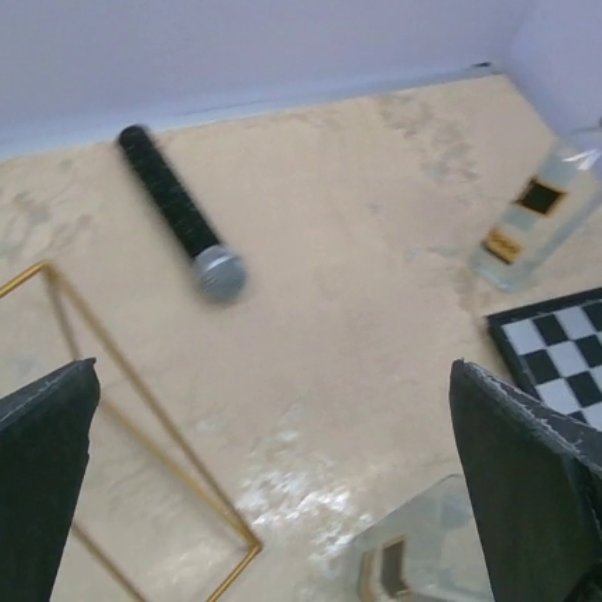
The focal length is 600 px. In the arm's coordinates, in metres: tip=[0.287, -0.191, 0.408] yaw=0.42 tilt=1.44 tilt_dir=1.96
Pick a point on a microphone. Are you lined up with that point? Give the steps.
Microphone: pixel (219, 270)
Where the gripper would land if it went straight down: (188, 581)
Offset right in the image ≈ 0.001 m
Offset up in the image ≈ 0.261 m
Image right, in the arm's axes = (cos(yaw), sin(yaw)) = (cos(0.42), sin(0.42)) = (0.913, 0.408)
Image up, in the arm's axes = (-sin(yaw), cos(yaw)) = (-0.408, 0.913)
Move = offset right * image right + offset up * image up = 0.001 * (0.913, 0.408) + 0.261 * (-0.408, 0.913) = (-0.106, 0.239) m
Goal = tip + move = (0.287, -0.191) + (-0.106, 0.239) = (0.181, 0.048) m
Length of the move = sqrt((-0.106)^2 + 0.239^2) = 0.261 m
Lined up (within 0.02 m)? 0.261 >= 0.02, so no
